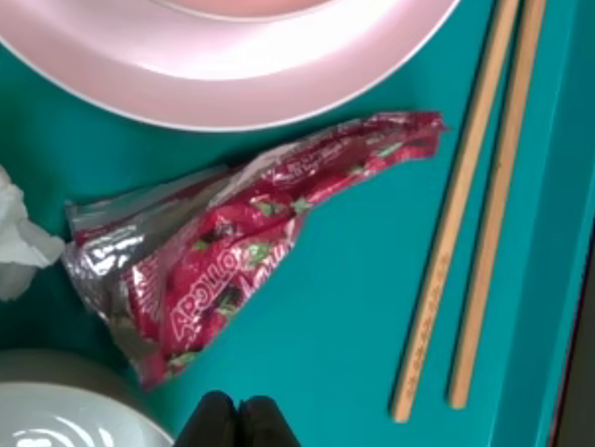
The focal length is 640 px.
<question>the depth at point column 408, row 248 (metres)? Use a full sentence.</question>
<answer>Point column 408, row 248 appears at a camera distance of 0.256 metres.</answer>
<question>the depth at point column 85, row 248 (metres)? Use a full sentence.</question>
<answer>Point column 85, row 248 appears at a camera distance of 0.203 metres.</answer>
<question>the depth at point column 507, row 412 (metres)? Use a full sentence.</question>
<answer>Point column 507, row 412 appears at a camera distance of 0.287 metres.</answer>
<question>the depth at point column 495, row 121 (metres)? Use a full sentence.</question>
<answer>Point column 495, row 121 appears at a camera distance of 0.253 metres.</answer>
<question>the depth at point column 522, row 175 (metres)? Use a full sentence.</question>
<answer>Point column 522, row 175 appears at a camera distance of 0.262 metres.</answer>
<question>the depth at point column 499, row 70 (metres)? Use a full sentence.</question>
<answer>Point column 499, row 70 appears at a camera distance of 0.242 metres.</answer>
